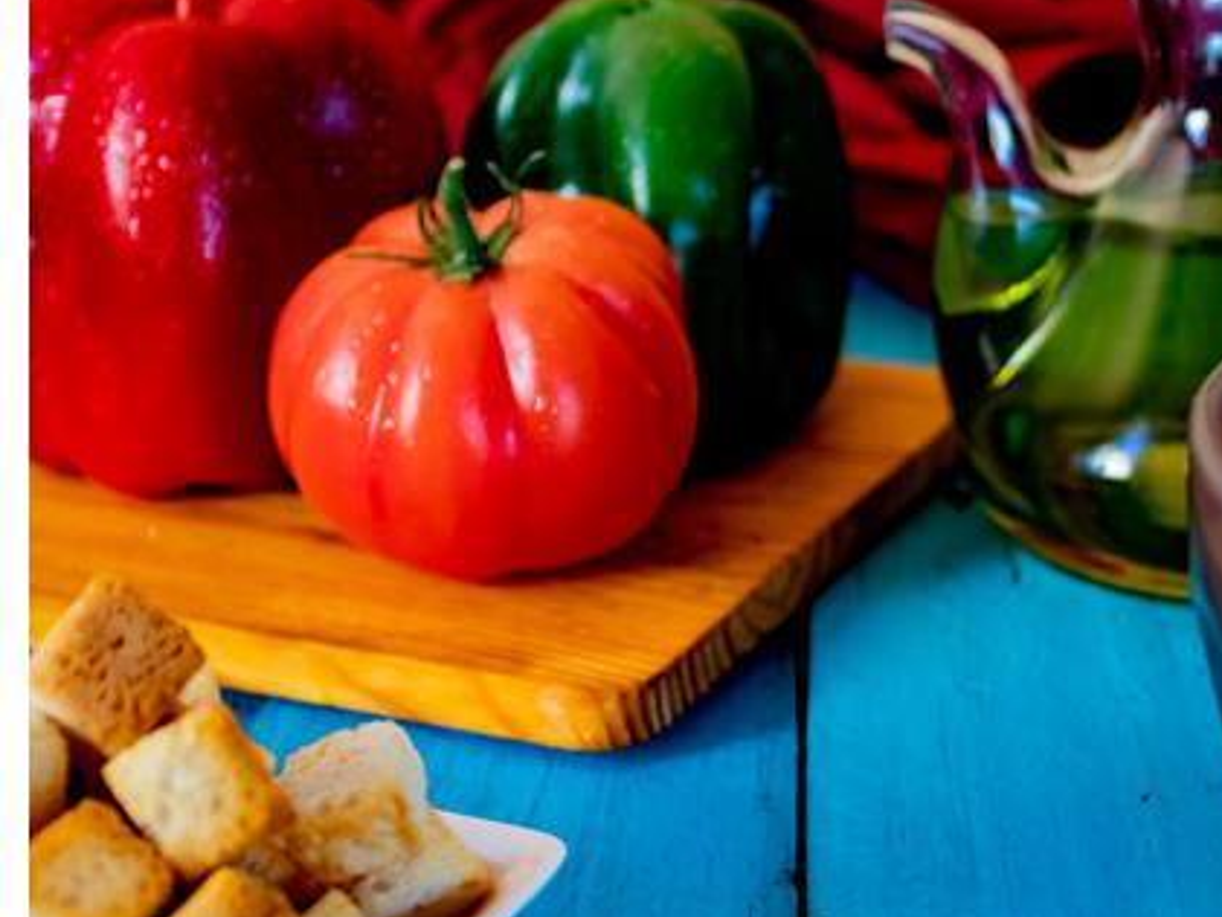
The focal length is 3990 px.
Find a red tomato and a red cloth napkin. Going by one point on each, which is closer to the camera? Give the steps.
Red tomato: at (489, 384), depth ≈ 79.5 cm
Red cloth napkin: at (1066, 24), depth ≈ 108.6 cm
Compare the depths: 79.5 < 108.6
Answer: red tomato
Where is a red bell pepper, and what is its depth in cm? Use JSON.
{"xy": [198, 195], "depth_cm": 84.3}
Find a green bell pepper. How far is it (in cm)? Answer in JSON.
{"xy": [698, 178], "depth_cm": 86.7}
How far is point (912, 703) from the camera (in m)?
0.779
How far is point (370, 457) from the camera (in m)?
0.800
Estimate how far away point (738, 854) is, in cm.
72.6
